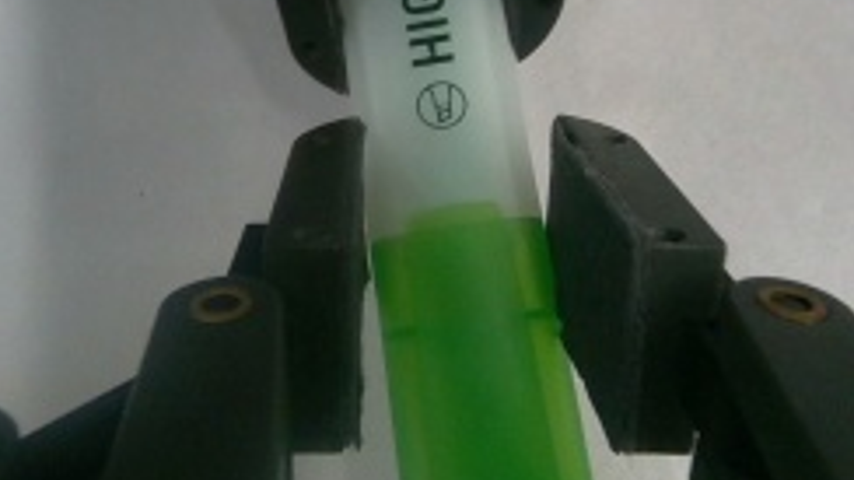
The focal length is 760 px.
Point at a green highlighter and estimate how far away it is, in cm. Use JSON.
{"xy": [491, 453], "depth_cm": 7.6}
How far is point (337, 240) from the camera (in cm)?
7.2
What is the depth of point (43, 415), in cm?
13.0
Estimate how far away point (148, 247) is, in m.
0.137
